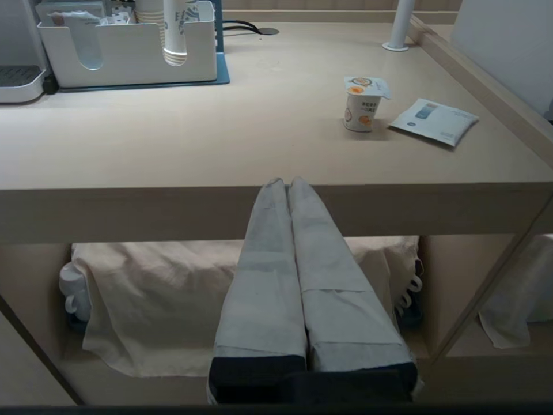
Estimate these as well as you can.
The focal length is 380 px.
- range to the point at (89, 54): 0.600 m.
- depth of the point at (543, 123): 0.552 m.
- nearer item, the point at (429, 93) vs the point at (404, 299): The point at (429, 93).
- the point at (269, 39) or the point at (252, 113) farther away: The point at (269, 39).
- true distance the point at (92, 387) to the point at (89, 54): 0.699 m.
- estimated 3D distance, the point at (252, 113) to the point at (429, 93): 0.322 m.
